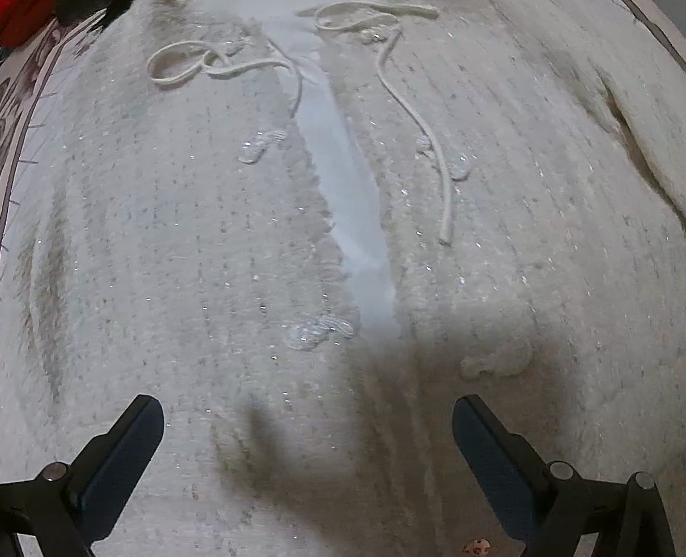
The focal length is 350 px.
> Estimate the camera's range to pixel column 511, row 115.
19.9 cm
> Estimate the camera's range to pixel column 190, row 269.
21.4 cm
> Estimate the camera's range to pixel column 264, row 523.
16.2 cm
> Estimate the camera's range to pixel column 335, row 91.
22.0 cm
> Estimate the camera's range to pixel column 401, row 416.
16.7 cm
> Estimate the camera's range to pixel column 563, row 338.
16.2 cm
